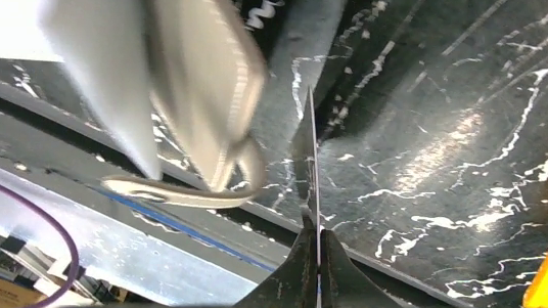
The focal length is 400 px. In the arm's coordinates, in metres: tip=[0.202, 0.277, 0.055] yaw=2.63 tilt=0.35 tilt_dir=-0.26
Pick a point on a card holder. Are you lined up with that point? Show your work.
Card holder: pixel (157, 48)
Spot straight below the gripper: (358, 143)
Gap right in the picture ≈ -0.062 m
Gap up in the picture ≈ 0.055 m
Picture right, in the arm's axes = (cos(yaw), sin(yaw)) = (cos(2.63), sin(2.63)) = (-0.872, 0.490)
Picture up, in the arm's axes = (-sin(yaw), cos(yaw)) = (-0.490, -0.872)
Move = gap right × picture right + gap up × picture up = -0.062 × (-0.872, 0.490) + 0.055 × (-0.490, -0.872) = (0.027, -0.078) m
Goal = tip + move = (0.202, 0.277) + (0.027, -0.078) = (0.229, 0.199) m
Distance to move = √(0.027² + (-0.078)²) = 0.083 m
Lined up (within 0.02 m)? 0.083 ≥ 0.02, so no
